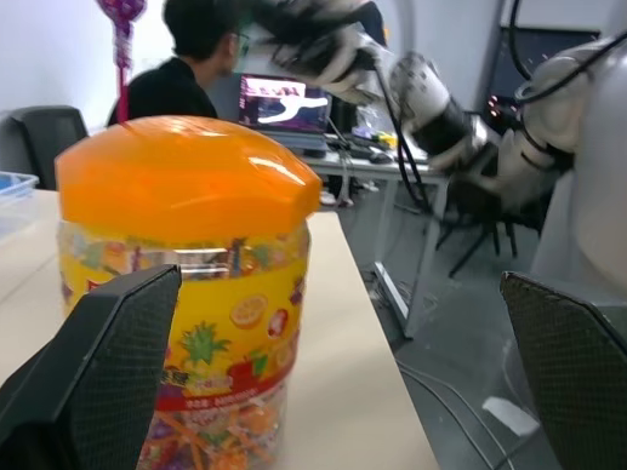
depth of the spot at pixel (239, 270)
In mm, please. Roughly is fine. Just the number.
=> 207
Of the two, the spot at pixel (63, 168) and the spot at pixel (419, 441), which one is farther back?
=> spot at pixel (419, 441)
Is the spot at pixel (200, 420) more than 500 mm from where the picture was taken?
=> no
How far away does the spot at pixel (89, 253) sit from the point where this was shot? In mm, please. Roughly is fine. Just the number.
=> 197
